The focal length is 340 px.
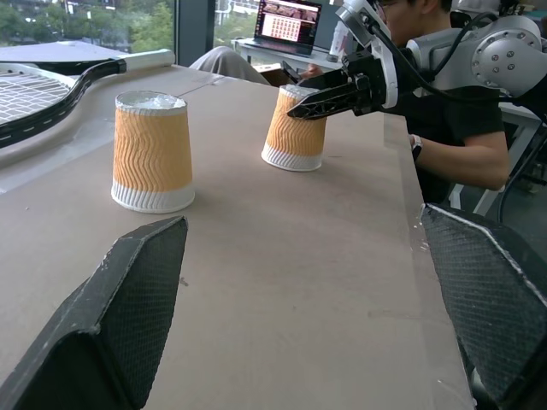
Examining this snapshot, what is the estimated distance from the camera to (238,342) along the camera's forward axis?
0.201 metres

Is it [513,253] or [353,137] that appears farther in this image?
[353,137]

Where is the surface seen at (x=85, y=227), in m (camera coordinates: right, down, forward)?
(-0.144, 0.017, 0.255)

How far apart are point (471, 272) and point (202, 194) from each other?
282mm

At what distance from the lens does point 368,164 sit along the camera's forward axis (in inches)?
17.96

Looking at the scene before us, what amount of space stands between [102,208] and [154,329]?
0.234 m

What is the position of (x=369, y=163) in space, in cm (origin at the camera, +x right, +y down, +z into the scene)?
(12.9, -5.7, 46.0)

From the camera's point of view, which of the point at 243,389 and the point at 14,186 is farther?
the point at 14,186

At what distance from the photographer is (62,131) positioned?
0.387 meters

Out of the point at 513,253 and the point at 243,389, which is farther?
the point at 243,389

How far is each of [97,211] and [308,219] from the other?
0.606 feet

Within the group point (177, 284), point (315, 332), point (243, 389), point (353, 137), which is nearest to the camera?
point (177, 284)

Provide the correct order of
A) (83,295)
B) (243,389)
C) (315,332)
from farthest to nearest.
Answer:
(315,332) → (243,389) → (83,295)

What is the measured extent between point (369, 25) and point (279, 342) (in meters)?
0.289

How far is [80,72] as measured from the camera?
1.760 feet

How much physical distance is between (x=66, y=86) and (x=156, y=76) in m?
0.207

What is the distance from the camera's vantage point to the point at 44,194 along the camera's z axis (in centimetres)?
28.4

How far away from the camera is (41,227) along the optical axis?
24.8 centimetres

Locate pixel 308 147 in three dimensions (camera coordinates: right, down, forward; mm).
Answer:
(38, -68, 392)

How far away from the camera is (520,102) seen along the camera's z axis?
1.084 feet

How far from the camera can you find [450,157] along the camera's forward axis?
30.24 inches

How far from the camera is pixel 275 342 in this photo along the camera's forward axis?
20.6 cm

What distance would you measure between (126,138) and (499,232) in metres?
0.269
